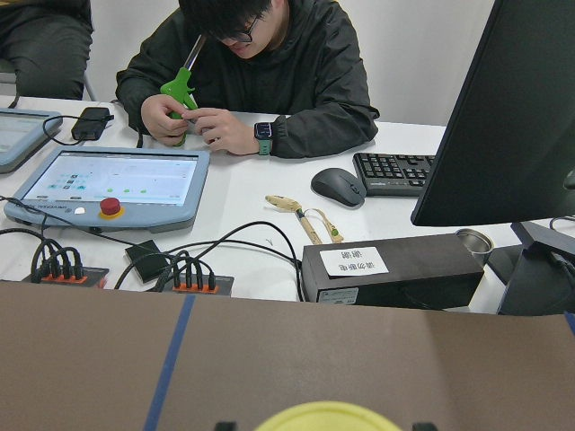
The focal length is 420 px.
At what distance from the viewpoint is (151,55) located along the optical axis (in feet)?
3.304

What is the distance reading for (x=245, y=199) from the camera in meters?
0.748

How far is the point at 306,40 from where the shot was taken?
0.952 metres

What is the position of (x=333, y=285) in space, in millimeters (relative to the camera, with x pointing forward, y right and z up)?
(509, 55, -87)

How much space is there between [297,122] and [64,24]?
0.863 metres

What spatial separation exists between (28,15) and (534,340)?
4.804 ft

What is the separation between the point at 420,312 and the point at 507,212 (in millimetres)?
181

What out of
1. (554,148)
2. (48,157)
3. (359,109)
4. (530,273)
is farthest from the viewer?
(359,109)

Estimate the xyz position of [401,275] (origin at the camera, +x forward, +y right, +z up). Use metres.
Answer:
(0.528, 0.143, -0.078)

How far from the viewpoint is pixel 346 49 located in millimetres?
944

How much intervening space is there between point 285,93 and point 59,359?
0.802 metres

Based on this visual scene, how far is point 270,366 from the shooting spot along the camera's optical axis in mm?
377

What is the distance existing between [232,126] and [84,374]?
0.562 meters

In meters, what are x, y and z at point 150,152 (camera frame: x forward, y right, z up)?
(0.798, -0.265, 0.119)

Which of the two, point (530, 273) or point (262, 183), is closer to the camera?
point (530, 273)

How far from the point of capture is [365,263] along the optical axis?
1.778 feet

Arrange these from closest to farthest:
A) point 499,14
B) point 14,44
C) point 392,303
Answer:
point 499,14 → point 392,303 → point 14,44

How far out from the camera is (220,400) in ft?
1.145

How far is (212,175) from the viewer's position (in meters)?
0.805

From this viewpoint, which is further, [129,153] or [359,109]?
[359,109]

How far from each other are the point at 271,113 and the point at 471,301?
2.207 ft

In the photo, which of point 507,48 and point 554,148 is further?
point 554,148

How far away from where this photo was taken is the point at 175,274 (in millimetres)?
516
